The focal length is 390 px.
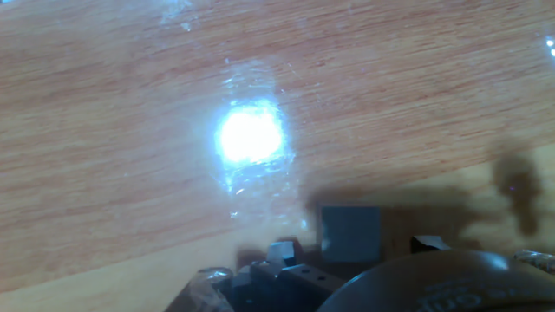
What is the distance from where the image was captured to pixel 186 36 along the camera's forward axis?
23.6cm

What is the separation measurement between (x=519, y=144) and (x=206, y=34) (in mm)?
198

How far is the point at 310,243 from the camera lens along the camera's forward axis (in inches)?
9.19

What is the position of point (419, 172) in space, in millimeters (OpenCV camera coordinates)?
(81, 8, 235)

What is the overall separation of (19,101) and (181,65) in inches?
3.91

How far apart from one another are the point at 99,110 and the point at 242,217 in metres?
0.11

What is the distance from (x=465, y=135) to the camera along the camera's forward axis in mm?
235

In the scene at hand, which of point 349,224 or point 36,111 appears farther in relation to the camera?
point 36,111

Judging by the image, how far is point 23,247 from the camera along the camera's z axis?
0.23m

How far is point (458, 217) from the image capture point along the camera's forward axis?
0.23 metres

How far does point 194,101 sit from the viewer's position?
0.23m

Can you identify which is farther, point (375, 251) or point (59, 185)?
point (59, 185)

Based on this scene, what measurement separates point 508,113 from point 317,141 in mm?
115

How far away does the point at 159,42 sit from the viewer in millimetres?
236

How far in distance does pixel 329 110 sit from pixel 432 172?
71 millimetres

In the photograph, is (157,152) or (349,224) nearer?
(349,224)

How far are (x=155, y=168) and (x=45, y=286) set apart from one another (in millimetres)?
95

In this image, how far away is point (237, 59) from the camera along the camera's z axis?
0.24 m

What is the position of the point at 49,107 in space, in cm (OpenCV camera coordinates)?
(-13.9, -3.1, 23.5)

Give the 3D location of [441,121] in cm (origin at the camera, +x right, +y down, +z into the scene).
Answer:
(9.5, -2.2, 23.5)

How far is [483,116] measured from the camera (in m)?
0.23
